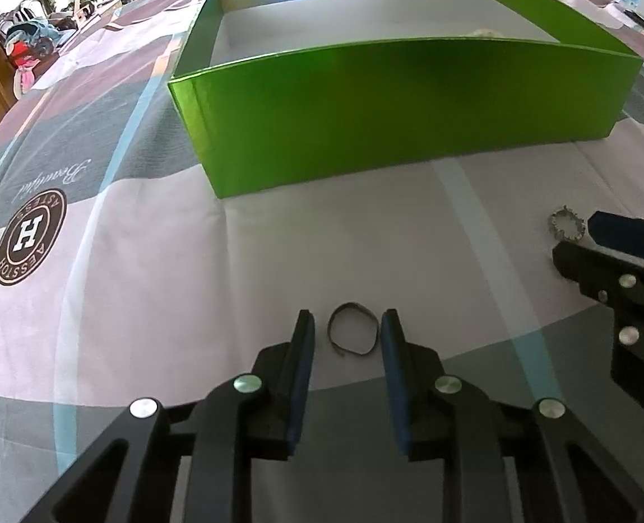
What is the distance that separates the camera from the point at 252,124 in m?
0.138

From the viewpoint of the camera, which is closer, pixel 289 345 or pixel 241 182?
pixel 289 345

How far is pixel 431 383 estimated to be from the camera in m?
0.082

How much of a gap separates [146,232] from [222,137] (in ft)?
0.228

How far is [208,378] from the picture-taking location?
127 millimetres

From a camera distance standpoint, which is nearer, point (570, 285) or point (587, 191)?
point (570, 285)

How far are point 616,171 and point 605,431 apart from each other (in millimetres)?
172

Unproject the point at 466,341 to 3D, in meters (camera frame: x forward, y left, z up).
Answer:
(0.126, -0.056, -0.033)

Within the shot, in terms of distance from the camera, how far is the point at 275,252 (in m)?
0.155

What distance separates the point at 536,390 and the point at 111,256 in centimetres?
21.1

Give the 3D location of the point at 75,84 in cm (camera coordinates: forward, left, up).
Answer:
(30.4, 31.2, 20.7)

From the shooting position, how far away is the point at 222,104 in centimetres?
12.6

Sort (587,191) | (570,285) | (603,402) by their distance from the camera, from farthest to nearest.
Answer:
(587,191) → (570,285) → (603,402)

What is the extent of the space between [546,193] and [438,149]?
6.7cm

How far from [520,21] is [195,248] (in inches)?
12.98

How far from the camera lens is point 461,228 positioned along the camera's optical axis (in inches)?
6.05

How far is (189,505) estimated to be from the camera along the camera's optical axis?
0.151 feet

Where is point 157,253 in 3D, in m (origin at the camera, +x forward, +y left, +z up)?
(0.161, 0.083, 0.003)

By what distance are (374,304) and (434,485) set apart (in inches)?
3.01

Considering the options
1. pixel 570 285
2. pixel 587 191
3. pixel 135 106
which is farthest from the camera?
pixel 135 106

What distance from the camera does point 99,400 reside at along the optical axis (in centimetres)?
12.2

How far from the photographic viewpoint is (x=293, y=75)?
12.1 centimetres

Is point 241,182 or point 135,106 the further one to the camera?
point 135,106
